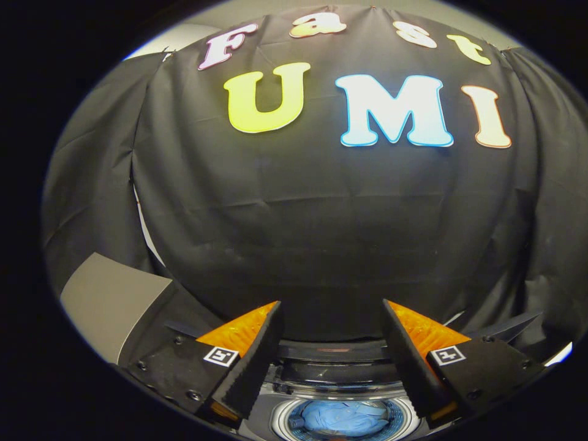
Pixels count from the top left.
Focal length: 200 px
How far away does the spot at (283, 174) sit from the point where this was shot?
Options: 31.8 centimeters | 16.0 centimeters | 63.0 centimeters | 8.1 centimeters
63.0 centimeters
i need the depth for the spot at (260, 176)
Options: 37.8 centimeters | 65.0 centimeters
65.0 centimeters
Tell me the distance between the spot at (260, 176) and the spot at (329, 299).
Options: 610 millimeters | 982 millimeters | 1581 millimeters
610 millimeters
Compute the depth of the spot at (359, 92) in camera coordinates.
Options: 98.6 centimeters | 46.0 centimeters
46.0 centimeters
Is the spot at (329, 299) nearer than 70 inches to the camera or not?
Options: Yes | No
Yes
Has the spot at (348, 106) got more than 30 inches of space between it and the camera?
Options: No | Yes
No
